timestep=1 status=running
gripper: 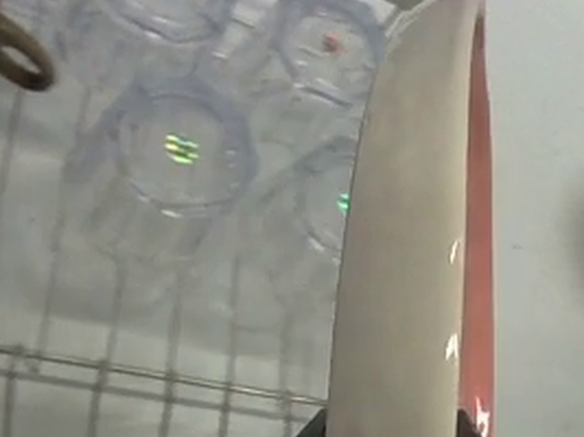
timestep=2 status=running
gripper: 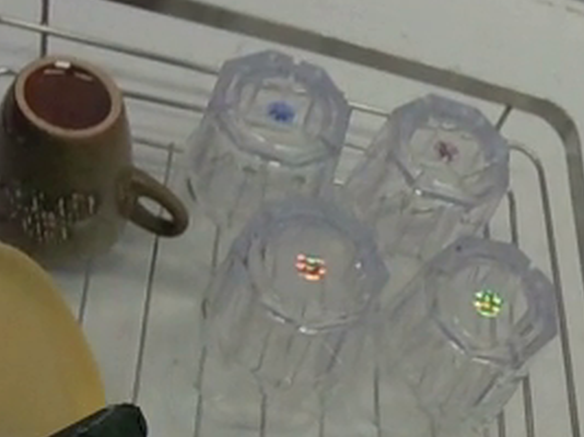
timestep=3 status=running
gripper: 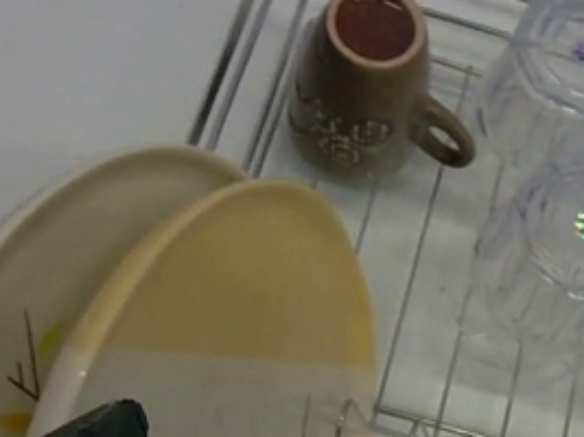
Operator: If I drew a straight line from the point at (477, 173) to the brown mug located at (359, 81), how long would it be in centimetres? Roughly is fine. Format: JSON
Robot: {"value_cm": 12}
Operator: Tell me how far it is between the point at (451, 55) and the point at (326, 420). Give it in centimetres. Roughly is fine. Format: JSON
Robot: {"value_cm": 24}
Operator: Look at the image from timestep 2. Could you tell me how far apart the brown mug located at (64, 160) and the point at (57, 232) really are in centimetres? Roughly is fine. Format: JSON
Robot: {"value_cm": 5}
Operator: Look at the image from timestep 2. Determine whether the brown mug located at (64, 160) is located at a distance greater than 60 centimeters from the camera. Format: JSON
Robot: {"value": false}
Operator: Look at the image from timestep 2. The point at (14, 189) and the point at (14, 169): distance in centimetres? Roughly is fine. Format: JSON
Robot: {"value_cm": 1}
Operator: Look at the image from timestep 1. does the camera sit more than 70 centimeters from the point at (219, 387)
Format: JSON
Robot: {"value": false}
